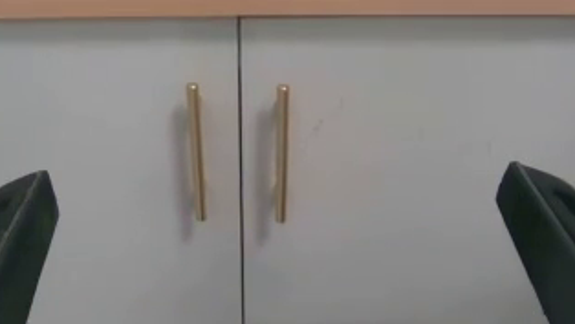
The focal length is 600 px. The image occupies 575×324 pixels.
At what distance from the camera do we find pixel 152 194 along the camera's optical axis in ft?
1.94

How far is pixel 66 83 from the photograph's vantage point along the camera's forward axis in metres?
0.53

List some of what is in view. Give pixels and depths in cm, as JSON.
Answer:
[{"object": "cupboard doors", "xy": [387, 280], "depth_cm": 66.2}]

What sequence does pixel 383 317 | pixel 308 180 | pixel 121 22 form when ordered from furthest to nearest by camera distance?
1. pixel 383 317
2. pixel 308 180
3. pixel 121 22

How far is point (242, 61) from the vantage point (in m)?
0.53

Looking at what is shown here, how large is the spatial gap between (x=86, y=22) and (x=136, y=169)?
0.15 m

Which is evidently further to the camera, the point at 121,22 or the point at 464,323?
the point at 464,323

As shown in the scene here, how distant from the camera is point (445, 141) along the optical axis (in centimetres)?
57.5

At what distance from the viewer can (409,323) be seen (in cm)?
69.7

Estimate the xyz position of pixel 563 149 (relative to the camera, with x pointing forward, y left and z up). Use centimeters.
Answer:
(58.4, -25.5, 1.1)

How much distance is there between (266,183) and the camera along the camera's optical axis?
0.59 metres

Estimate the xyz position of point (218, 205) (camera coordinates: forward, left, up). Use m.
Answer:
(0.602, 0.071, -0.045)

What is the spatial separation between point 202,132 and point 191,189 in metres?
0.07

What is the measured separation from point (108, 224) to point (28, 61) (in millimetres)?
183

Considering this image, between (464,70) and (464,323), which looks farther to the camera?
(464,323)

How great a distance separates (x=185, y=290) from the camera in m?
0.66

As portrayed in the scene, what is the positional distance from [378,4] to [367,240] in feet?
0.81

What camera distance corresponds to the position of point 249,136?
562mm
